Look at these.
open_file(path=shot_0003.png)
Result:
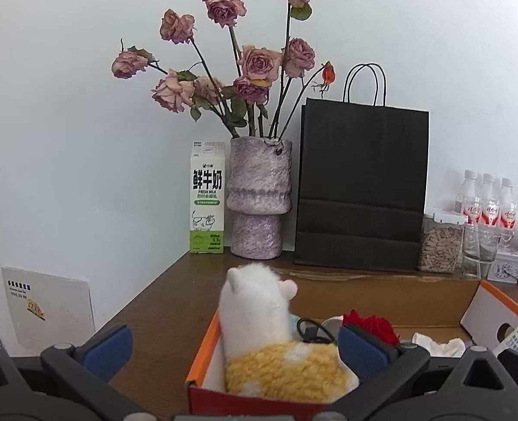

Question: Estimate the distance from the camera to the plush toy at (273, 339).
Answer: 0.210 metres.

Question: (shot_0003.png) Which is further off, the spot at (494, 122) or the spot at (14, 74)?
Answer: The spot at (14, 74).

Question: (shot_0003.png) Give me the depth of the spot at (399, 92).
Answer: 0.671 metres.

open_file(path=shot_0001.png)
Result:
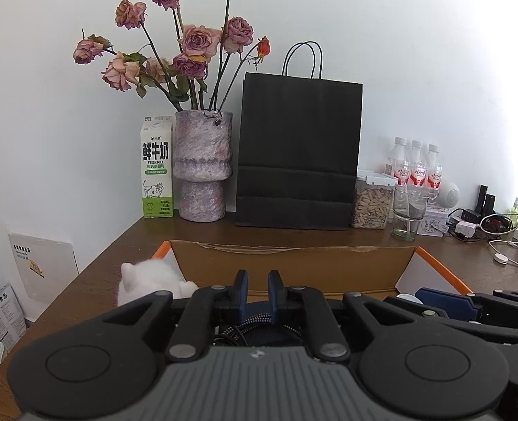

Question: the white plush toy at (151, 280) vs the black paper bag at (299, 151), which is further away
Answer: The black paper bag.

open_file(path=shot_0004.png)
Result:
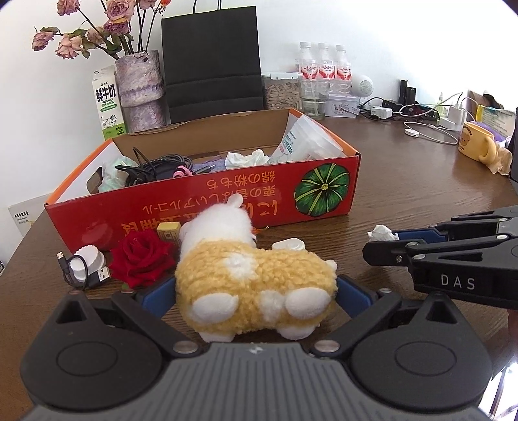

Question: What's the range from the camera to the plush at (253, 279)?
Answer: 0.123 metres.

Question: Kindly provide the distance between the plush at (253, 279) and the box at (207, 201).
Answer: 0.108 metres.

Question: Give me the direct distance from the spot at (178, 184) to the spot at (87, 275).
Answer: 0.127 metres.

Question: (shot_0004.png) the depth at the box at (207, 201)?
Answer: 0.211 metres.

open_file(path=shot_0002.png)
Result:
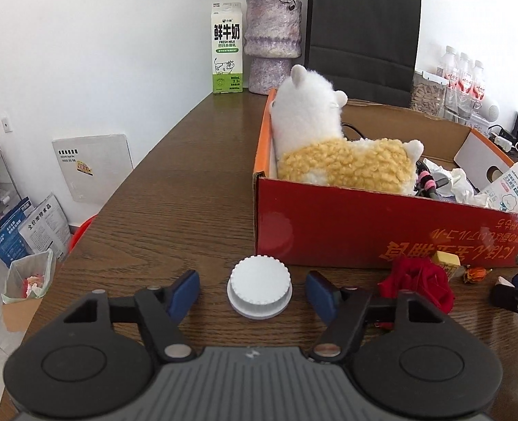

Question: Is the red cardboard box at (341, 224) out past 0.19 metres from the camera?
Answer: No.

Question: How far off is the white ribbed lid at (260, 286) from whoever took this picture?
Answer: 0.147 metres.

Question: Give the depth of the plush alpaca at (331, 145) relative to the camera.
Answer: 0.164 metres.

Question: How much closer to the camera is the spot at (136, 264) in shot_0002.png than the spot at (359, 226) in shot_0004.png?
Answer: 0.066 metres.

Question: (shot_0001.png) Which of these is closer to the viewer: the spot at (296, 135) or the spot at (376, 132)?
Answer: The spot at (296, 135).

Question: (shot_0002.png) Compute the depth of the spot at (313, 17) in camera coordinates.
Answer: 0.427 metres.

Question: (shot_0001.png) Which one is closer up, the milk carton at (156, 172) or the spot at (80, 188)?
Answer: The milk carton at (156, 172).

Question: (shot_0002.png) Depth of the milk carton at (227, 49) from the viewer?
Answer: 0.503 metres.

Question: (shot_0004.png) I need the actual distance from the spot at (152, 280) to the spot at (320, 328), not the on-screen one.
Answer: 0.136 metres.

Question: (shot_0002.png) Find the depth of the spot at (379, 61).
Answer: 0.460 metres.

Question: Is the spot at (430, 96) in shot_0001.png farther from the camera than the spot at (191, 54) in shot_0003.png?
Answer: No.

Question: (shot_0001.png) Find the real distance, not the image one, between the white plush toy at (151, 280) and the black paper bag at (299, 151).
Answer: 0.435 metres.

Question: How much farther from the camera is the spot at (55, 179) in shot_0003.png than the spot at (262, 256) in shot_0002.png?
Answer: 0.644 metres.

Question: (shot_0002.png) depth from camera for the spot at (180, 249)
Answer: 0.188 metres.

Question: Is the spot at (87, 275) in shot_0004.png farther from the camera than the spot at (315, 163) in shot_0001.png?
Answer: No.

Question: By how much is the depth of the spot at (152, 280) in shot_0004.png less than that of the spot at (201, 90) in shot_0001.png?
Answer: 0.279 metres.

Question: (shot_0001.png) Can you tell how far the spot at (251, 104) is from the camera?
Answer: 0.497 metres.

